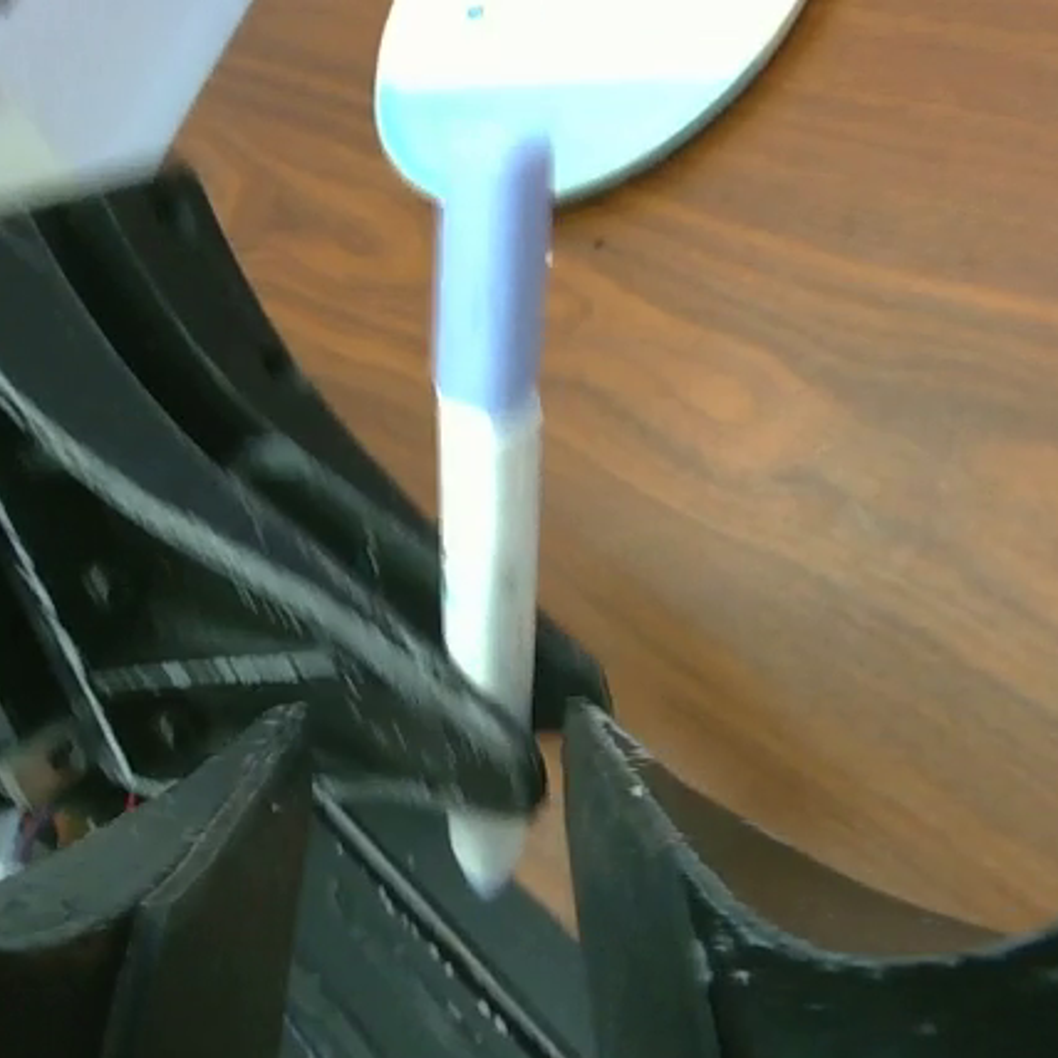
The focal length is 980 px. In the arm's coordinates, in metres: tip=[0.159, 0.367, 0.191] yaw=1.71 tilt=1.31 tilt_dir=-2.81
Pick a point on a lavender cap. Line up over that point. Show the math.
Lavender cap: pixel (496, 221)
Spot straight below the gripper: (432, 727)
Error right in the image ~ 0.043 m
Error up in the image ~ 0.038 m
Image right, in the arm's axes = (cos(yaw), sin(yaw)) = (cos(1.71), sin(1.71)) = (-0.139, 0.990)
Image up, in the arm's axes = (-sin(yaw), cos(yaw)) = (-0.990, -0.139)
Move = error right * image right + error up * image up = 0.043 * (-0.139, 0.990) + 0.038 * (-0.990, -0.139) = (-0.044, 0.037) m
Target = tip + move = (0.159, 0.367) + (-0.044, 0.037) = (0.115, 0.404) m
Length of the move = sqrt((-0.044)**2 + 0.037**2) = 0.057 m
Lined up to begin with (within 0.02 m)? 0.057 >= 0.02, so no
